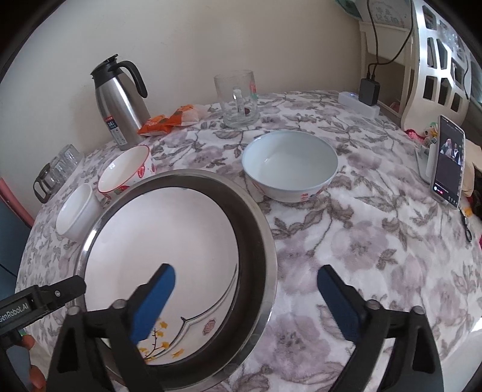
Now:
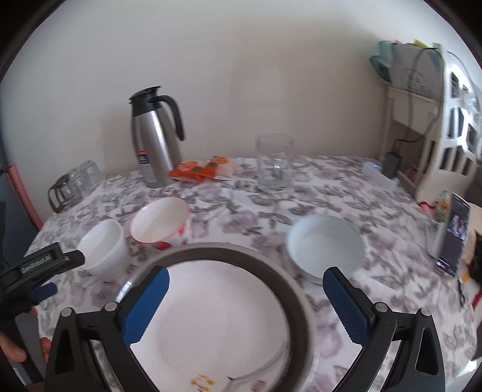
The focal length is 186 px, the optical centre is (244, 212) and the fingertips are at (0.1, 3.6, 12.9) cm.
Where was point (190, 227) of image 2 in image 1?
[151, 169]
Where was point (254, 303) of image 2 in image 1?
[205, 224]
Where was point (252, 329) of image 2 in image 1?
[206, 256]
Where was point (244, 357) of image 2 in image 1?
[198, 292]
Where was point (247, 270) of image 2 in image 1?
[197, 191]
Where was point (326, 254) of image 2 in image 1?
[293, 170]
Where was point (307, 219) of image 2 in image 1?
[268, 135]
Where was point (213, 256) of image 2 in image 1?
[165, 184]
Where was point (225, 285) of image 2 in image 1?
[178, 210]
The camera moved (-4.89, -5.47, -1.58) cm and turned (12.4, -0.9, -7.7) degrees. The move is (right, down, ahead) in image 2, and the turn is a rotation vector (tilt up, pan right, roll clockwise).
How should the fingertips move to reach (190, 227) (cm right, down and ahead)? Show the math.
Match in image 1: (151, 169)
Lens distortion: too large to triangulate
Estimated depth: about 29.8 cm
Right of the camera: about -9.0 cm
Down from the camera: about 2.4 cm
Offset = (right, down, depth) - fingertips = (-9.0, 2.4, 29.8) - (0.1, 3.6, 12.9) = (-9.1, -1.2, 16.9) cm
Between the fingers? no
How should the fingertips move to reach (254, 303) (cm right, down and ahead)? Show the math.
Match in image 1: (205, 224)
Lens distortion: small
With the camera's turn undone = (205, 224) rotated by (-12.4, 0.9, 7.7) degrees = (203, 260)
Shift in x = 203 - 254 = -51 px
Pixels from centre = 203 - 244 = -41 px
Depth = (focal length * move right - pixels from centre * move ahead) / shift = (186 * (-4.89) - (-41) * (-1.58)) / (-51) = (-909.54 - 64.78) / (-51) = -974.32 / (-51) = 19.1 cm
Right of the camera: about 1.2 cm
Down from the camera: about 10.2 cm
Offset = (right, down, depth) - fingertips = (1.2, 10.2, 19.1) - (0.1, 3.6, 12.9) = (1.1, 6.6, 6.2) cm
Between the fingers? no
